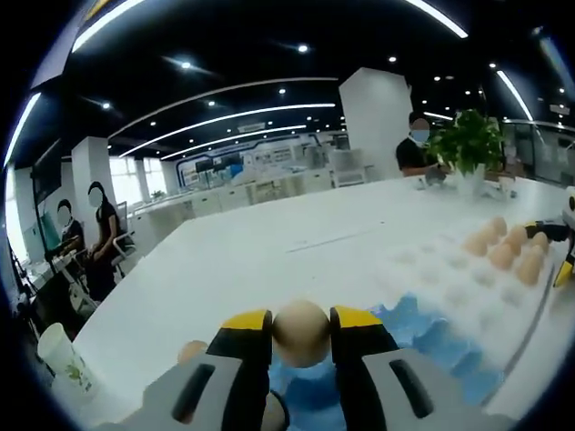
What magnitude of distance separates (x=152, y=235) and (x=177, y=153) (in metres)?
3.605

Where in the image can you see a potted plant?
[469, 144]

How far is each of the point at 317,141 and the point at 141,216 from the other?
4714 millimetres

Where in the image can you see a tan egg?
[301,332]

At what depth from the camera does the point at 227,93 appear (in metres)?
3.482

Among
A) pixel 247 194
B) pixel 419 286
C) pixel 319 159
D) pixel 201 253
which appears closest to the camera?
pixel 419 286

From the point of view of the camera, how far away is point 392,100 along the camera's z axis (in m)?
2.621

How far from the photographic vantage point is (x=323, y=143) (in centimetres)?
521.3

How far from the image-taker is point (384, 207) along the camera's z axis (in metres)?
0.547

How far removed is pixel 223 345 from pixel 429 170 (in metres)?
0.999

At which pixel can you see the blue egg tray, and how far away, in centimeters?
(432,332), 10.4 centimeters

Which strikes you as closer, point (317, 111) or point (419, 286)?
point (419, 286)

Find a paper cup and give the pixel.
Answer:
(65,359)

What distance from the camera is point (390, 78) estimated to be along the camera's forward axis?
251.9 centimetres

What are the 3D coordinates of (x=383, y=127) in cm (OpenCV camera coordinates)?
(159.7, -149.4, 271.7)

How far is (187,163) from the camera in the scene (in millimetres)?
5090

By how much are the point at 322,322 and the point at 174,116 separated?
5170 mm

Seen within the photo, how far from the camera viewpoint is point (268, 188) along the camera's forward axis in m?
2.855

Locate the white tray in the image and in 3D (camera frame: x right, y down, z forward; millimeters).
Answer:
[457, 280], at (187, 71, 142)

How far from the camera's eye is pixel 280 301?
0.788 feet

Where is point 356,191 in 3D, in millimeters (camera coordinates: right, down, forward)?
(320, -114, 857)

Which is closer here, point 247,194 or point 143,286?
point 143,286
